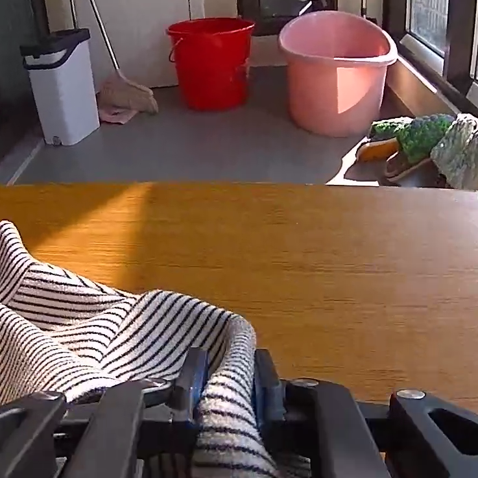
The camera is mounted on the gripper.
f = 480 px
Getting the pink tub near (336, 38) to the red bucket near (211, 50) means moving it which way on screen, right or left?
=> Left
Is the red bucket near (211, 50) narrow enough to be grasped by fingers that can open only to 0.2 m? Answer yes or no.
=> No
